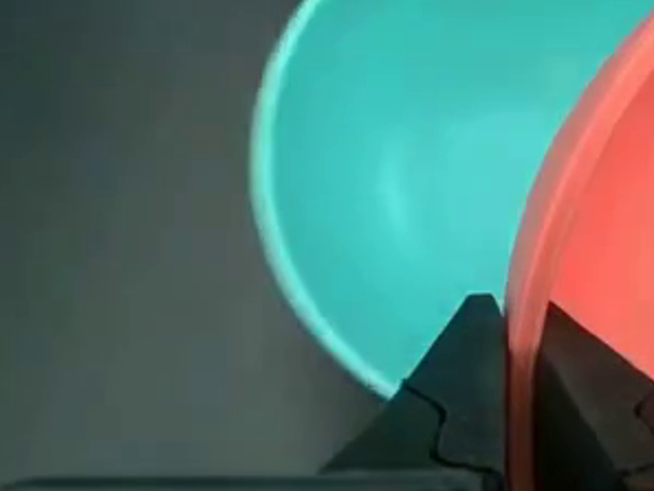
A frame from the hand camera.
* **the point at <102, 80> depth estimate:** 0.365 meters.
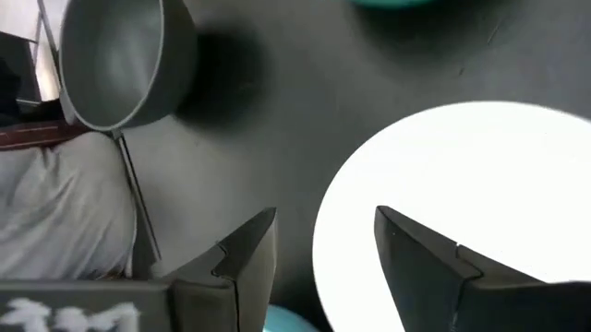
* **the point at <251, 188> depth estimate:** 0.285 meters.
